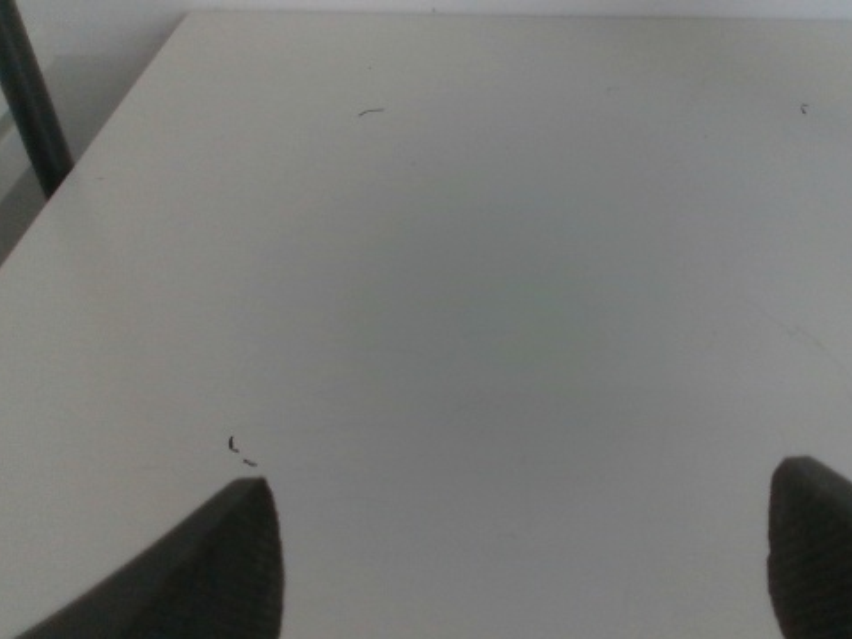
Q1. Determine whether the dark upright post @ column 18, row 89 is positioned to the right of the gripper in the frame.
A1. No.

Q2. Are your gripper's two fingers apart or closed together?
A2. Apart

Q3. Up or down from the gripper's aim in the wrist cam: how far to the dark upright post @ column 18, row 89?
A3. 3.9 centimetres up.

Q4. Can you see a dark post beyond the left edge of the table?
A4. Yes

Q5. Give me the depth of the dark upright post @ column 18, row 89.
A5. 37.1 centimetres.

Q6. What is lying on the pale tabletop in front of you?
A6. A few small dark marks or bits

